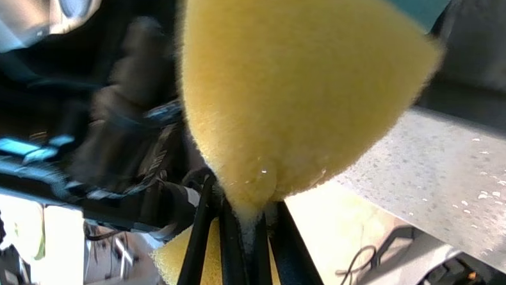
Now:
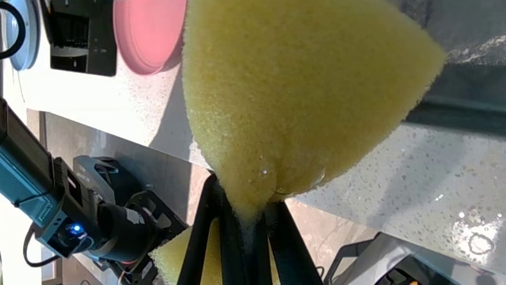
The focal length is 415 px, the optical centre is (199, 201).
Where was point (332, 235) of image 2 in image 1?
[384, 210]
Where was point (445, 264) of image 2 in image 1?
out of view
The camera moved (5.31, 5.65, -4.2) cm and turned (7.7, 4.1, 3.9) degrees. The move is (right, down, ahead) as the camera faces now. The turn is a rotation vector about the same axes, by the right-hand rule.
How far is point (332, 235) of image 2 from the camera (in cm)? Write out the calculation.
Match in image 1: (384, 210)
Lens distortion: small
Corrected for the turn = (384, 210) rotated by (-7.7, -4.1, -3.9) degrees = (353, 254)
Parallax in x = 353 - 332 = 21 px
Pixels from centre = 353 - 199 = 154 px
Depth = (focal length * move right - pixels from centre * move ahead) / parallax = (415 * 5.31 - 154 * (-4.2)) / 21 = (2203.65 - (-646.8)) / 21 = 2850.45 / 21 = 135.7 cm
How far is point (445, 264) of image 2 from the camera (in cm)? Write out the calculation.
Match in image 1: out of view, so can't triangulate
Estimated depth: about 90.0 cm
